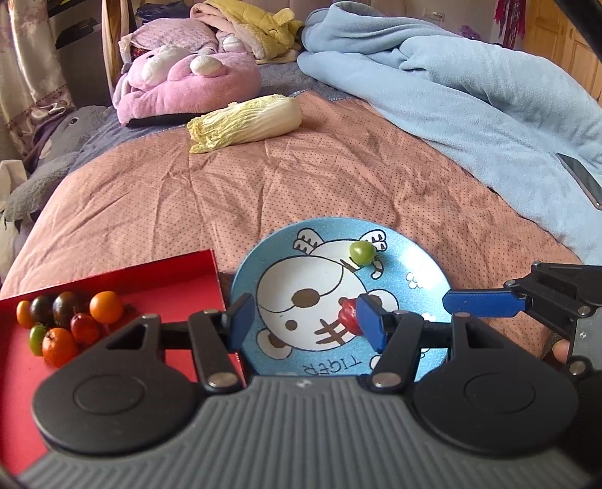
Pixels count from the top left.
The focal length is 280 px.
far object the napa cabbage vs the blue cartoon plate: The napa cabbage.
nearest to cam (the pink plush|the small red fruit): The small red fruit.
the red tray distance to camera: 0.234 m.
